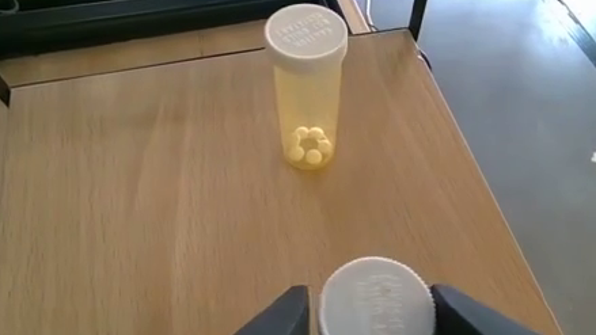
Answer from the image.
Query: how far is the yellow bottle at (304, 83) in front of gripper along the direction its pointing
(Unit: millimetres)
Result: 57
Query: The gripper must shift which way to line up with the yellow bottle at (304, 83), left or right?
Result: left
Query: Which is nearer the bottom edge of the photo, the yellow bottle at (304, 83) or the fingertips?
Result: the fingertips
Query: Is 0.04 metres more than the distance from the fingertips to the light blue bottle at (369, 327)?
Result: yes
